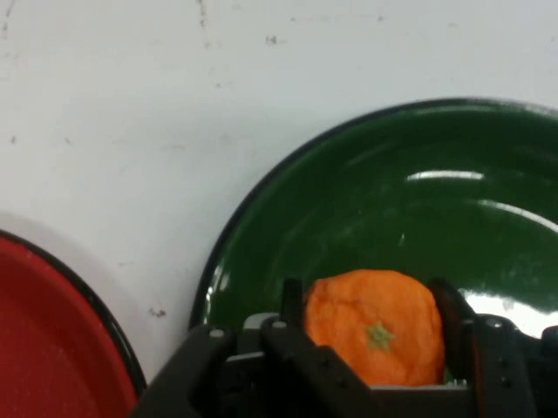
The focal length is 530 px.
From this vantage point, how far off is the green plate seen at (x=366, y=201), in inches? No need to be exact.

10

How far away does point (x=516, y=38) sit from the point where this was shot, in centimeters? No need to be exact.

28

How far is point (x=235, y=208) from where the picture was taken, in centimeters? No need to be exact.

25

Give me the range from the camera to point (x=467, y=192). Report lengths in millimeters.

241

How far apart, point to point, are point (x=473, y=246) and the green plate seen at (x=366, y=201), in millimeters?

50

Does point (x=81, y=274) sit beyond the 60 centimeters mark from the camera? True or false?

False

